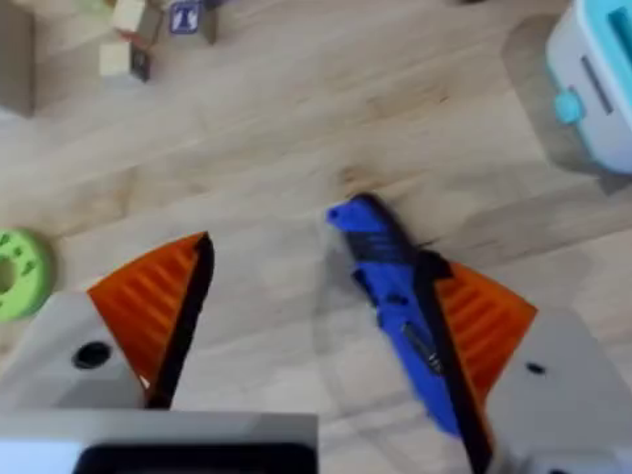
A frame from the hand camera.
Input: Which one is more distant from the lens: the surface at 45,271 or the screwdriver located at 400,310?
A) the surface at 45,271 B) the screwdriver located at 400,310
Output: A
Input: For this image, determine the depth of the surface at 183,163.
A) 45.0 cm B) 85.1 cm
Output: A
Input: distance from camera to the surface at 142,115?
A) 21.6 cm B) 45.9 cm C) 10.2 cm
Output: B
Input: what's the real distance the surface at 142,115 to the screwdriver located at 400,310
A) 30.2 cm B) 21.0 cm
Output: A
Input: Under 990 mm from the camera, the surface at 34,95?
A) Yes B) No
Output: A
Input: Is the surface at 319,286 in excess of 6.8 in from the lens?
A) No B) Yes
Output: B
